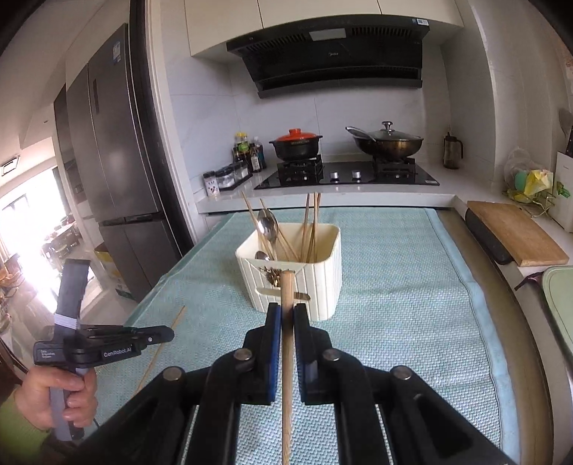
1. Is point (206, 59) less than 200cm from the camera? (yes/no)
yes
2. Is the distance from the camera to point (97, 181) smaller than the distance from the camera to point (414, 278)? (yes/no)
no
3. Work out how far point (265, 428) is from the camera's viewpoint. Give it in centimeters. Number only.
20.9
4. Who's farther from the camera here, point (465, 129) or point (463, 317)?
point (465, 129)
5. how far away is point (97, 181) from point (414, 278)
Give it in centimeters. Number only.
159.3
